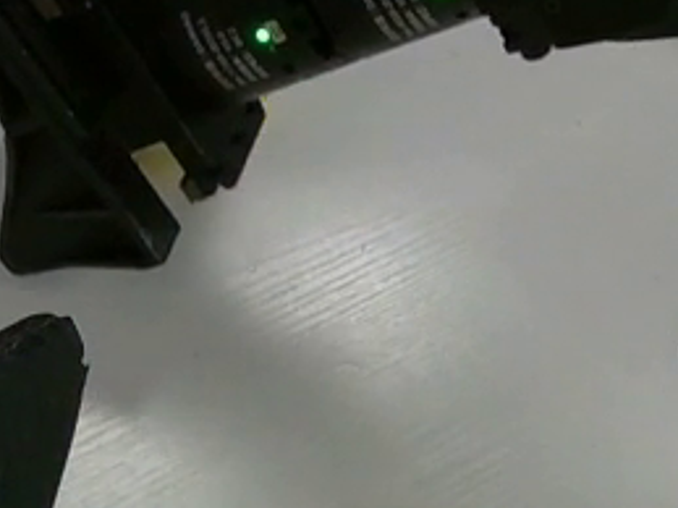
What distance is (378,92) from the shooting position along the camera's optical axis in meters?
0.501

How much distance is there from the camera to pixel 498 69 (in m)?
0.529

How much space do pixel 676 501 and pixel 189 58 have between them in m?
0.277

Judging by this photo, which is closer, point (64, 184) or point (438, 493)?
point (64, 184)

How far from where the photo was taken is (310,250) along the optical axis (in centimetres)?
44.8

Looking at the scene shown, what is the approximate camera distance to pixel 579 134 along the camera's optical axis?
1.711 feet

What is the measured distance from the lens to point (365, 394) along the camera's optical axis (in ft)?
1.386

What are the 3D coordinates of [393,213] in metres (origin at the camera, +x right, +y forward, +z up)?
(0.026, 0.469, 0.019)

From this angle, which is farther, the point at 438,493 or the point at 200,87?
the point at 438,493

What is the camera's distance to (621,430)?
444mm

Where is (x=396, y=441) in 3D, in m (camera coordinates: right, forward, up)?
(0.024, 0.416, -0.075)

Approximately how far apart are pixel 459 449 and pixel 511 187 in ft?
0.454

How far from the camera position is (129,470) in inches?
15.14

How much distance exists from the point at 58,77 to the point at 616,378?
0.904 ft

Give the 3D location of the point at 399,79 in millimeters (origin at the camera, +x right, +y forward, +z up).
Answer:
(31, 508, 87)

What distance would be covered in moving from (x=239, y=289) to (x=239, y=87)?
4.64 inches

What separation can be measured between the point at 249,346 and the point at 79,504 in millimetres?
88

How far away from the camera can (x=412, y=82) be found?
510mm

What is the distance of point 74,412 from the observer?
6.04 inches

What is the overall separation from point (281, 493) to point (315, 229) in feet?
0.390
